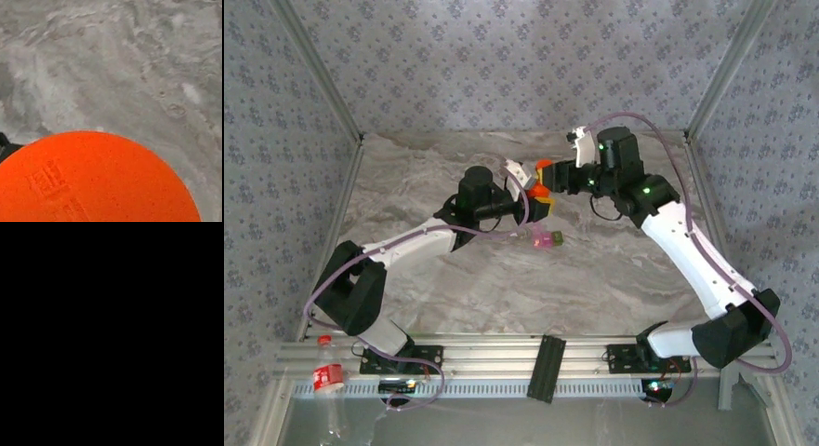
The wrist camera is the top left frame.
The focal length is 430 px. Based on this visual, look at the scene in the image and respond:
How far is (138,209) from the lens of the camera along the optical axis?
0.083 metres

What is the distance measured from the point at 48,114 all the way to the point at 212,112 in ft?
0.689

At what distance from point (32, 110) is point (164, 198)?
0.497m

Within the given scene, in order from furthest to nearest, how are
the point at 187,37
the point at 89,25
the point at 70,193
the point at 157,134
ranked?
1. the point at 89,25
2. the point at 187,37
3. the point at 157,134
4. the point at 70,193

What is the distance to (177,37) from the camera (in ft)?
1.729

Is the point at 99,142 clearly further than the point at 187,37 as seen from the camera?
No

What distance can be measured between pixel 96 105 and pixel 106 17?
140 mm

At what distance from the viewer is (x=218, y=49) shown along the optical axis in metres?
0.495

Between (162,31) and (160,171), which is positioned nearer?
(160,171)

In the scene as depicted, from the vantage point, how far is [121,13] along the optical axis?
1.926 feet

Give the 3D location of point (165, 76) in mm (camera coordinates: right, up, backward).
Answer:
(64, 41, -507)

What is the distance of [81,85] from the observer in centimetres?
55.3

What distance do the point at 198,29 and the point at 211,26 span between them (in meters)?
0.016

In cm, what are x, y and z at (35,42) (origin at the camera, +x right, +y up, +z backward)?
(-11.4, 10.2, -63.0)

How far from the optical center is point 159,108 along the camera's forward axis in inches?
19.26

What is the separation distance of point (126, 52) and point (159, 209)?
476mm

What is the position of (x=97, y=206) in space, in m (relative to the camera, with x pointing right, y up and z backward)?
(-0.003, -0.018, -0.082)

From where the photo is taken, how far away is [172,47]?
524mm

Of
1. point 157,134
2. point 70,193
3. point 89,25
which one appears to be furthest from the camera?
point 89,25

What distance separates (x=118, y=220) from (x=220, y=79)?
16.34 inches

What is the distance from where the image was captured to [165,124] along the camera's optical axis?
476mm

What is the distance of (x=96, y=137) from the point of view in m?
0.088
